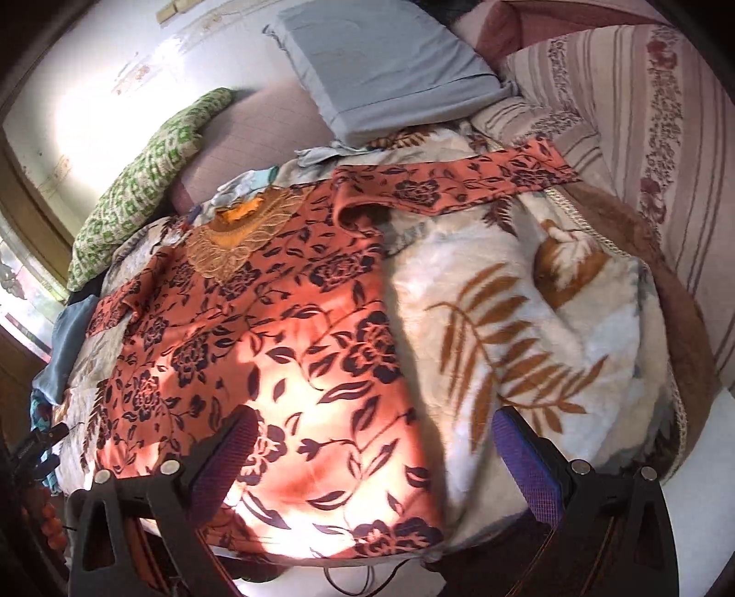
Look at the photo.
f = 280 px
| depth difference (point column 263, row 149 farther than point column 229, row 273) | 5.8 in. |
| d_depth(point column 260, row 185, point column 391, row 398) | 12.3 in. |
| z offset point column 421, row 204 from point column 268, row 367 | 3.6 in. |
